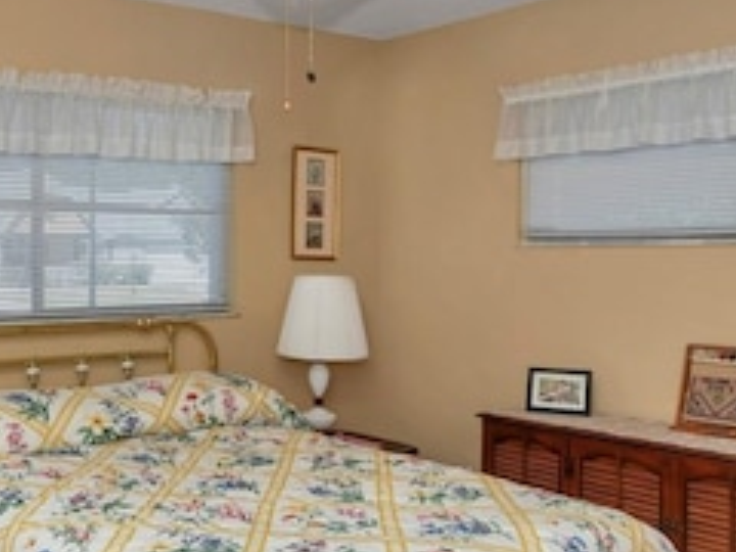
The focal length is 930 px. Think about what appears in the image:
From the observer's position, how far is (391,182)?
5047mm

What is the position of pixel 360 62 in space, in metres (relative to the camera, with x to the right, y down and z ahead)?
(-0.07, -1.13, 4.99)

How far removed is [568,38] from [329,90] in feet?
3.98

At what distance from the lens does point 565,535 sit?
99.8 inches

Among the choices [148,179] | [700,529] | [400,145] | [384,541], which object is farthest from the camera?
[400,145]

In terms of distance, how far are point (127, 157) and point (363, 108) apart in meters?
1.46

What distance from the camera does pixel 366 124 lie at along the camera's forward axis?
504 centimetres

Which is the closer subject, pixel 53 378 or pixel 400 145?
pixel 53 378

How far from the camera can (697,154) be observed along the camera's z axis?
3.98 meters

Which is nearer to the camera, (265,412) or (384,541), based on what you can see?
(384,541)

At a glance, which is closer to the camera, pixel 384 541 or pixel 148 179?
pixel 384 541

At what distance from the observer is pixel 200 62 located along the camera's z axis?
434cm

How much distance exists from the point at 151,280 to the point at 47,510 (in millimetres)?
1788

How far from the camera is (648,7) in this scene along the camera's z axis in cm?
403

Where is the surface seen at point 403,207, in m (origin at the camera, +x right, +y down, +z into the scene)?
(0.15, -0.36, 4.99)

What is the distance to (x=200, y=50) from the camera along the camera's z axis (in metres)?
4.33

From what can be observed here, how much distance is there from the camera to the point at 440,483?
3044 mm

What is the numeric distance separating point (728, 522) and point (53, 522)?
2294 mm

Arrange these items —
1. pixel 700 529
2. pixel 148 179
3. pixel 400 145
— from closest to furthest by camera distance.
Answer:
pixel 700 529 < pixel 148 179 < pixel 400 145

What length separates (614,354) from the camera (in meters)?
4.18

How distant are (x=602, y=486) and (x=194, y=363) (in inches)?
71.8

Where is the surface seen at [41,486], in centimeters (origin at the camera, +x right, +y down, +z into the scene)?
(-102, 66, 280)

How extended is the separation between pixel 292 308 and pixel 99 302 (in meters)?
0.90
